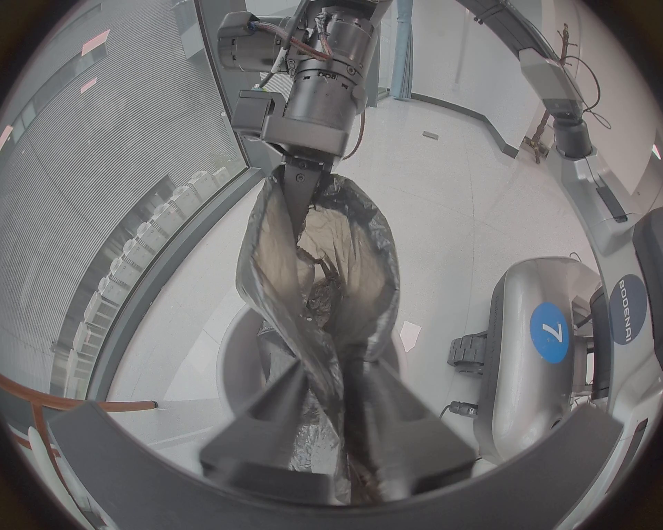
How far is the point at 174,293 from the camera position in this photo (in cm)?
49.0

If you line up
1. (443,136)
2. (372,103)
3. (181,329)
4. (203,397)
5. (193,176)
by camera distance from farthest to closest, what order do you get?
(372,103) → (443,136) → (193,176) → (181,329) → (203,397)

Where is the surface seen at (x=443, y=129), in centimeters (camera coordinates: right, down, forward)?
(92.0, -113.7, 110.6)

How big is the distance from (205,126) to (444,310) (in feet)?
3.350

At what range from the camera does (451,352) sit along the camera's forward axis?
1.077 ft

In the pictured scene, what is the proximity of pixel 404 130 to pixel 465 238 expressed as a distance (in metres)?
1.011

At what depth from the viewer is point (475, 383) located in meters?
0.327

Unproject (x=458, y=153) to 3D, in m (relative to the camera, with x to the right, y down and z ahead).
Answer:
(0.808, -0.723, 0.877)

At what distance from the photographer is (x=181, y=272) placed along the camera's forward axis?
531mm

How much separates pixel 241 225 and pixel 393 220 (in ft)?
1.822

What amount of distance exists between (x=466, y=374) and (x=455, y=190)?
73.8cm

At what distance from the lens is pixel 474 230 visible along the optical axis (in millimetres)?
562

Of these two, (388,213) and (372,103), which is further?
(372,103)

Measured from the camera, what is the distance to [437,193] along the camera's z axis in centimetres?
66.5

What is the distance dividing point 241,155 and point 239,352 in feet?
2.782

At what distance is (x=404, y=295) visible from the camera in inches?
18.18

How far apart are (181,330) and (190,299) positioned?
0.335 feet

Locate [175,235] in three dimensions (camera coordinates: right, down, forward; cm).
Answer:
(-61.4, -12.2, 56.0)

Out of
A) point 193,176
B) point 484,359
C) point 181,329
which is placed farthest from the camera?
point 193,176

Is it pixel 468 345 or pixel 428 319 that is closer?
pixel 468 345

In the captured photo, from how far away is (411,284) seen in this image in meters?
0.474

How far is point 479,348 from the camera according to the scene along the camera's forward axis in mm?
269
